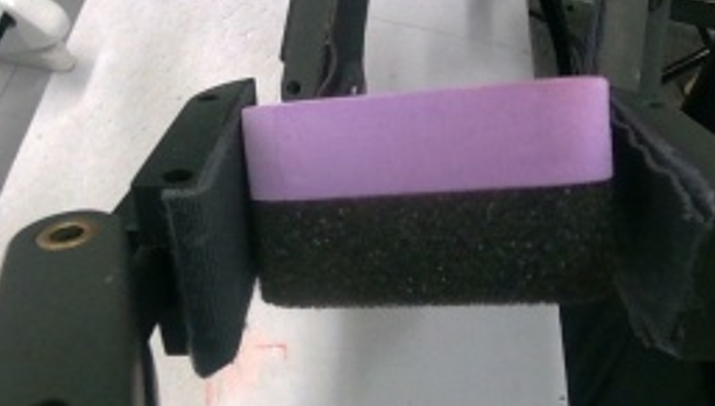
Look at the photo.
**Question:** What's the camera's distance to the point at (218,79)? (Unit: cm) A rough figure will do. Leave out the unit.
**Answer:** 24

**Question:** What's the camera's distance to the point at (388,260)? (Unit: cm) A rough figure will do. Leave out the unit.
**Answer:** 10

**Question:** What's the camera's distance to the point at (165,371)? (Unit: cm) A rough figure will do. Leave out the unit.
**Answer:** 18

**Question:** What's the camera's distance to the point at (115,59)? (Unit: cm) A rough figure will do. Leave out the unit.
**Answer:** 23

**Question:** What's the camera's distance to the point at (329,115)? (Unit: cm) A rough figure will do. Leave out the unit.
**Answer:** 9

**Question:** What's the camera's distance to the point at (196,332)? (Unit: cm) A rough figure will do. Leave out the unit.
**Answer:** 9

